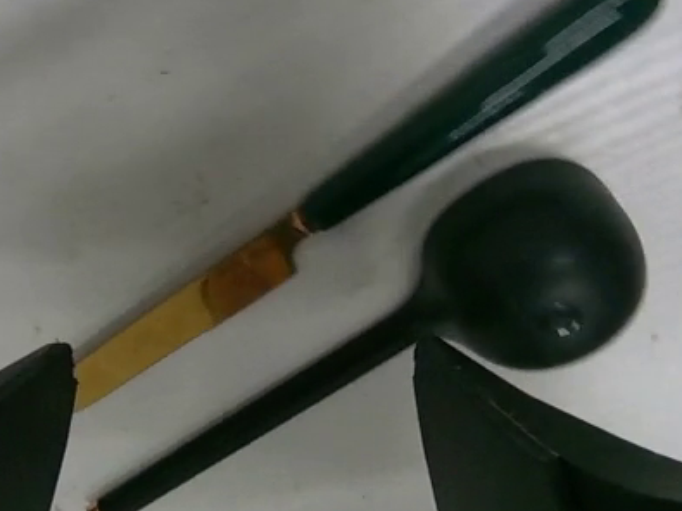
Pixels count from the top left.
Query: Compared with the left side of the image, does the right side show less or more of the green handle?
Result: More.
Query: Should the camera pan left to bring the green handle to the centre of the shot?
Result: No.
